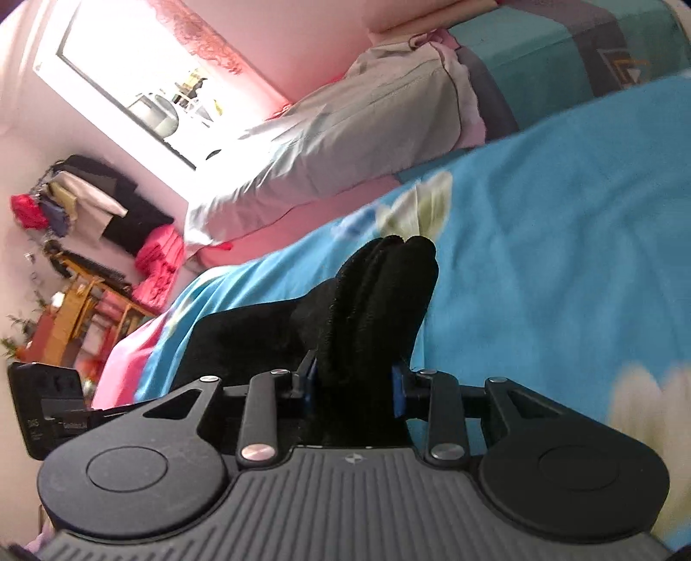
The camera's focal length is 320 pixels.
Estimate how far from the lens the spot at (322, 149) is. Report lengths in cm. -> 78.9 centimetres
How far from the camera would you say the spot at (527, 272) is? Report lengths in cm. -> 24.7 centimetres
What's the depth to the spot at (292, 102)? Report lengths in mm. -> 1318 millimetres
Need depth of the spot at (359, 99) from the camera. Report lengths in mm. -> 774 millimetres
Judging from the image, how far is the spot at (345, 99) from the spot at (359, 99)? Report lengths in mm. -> 87 millimetres
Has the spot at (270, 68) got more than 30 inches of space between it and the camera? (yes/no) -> yes
